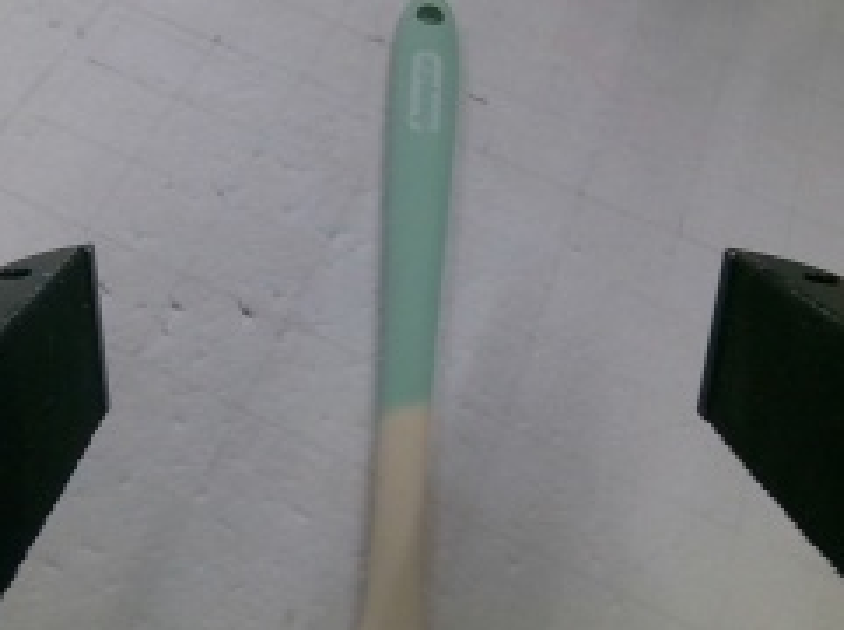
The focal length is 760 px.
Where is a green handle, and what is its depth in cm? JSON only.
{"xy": [425, 50], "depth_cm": 19.2}
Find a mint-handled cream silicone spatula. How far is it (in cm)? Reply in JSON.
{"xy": [425, 152], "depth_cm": 17.8}
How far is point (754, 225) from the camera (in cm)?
17.7
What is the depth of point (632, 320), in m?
0.164
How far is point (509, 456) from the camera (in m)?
0.148
